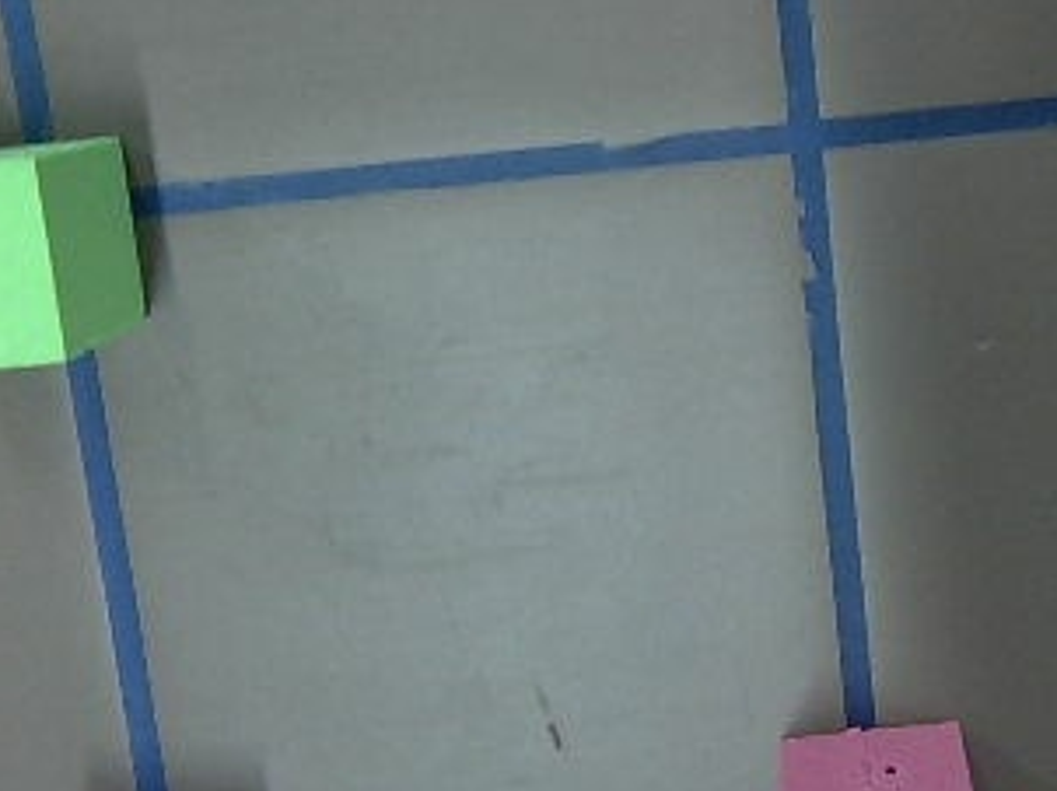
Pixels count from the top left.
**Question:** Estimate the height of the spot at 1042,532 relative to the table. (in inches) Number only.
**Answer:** 0

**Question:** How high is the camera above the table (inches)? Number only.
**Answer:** 20

